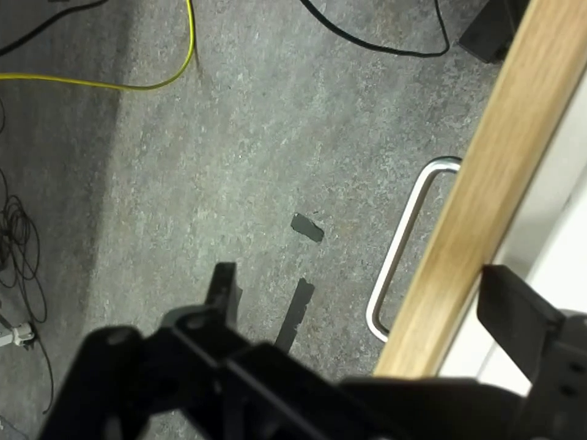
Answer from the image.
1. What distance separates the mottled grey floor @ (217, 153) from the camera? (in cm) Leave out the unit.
126.1
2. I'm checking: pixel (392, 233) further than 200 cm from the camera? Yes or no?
No.
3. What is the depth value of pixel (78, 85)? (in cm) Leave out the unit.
156.8
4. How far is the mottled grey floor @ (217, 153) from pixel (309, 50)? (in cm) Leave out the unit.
38.3
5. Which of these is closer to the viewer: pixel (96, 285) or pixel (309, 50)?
pixel (309, 50)
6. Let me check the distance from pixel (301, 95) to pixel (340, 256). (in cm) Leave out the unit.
40.5
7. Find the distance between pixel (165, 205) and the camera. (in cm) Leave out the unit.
140.6
